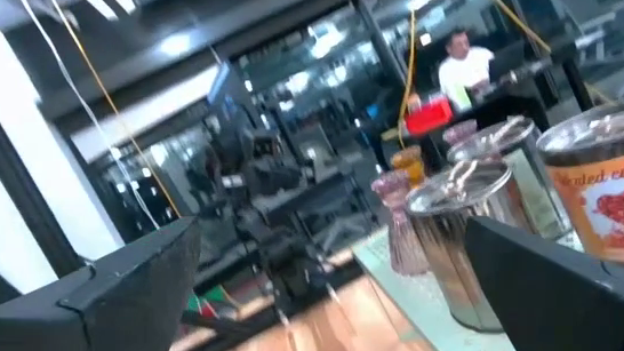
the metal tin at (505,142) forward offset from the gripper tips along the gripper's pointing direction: 8 in.
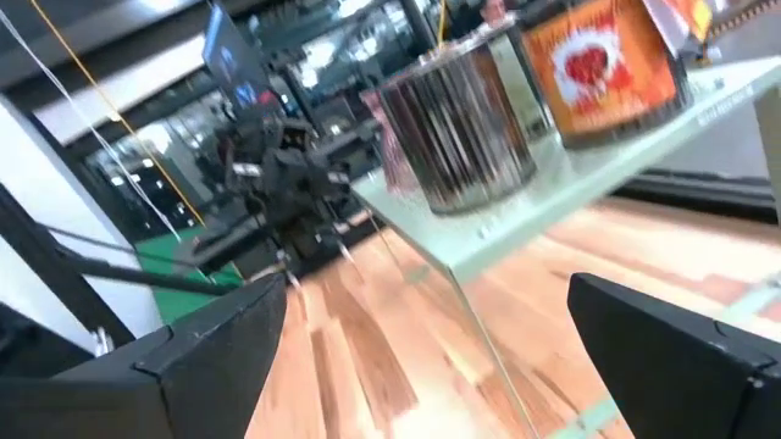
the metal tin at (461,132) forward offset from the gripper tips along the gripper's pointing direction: 5 in.
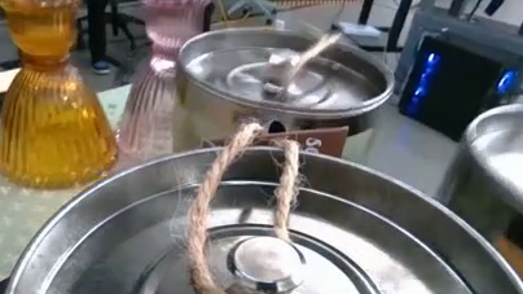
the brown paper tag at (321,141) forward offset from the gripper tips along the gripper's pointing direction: 1 in.
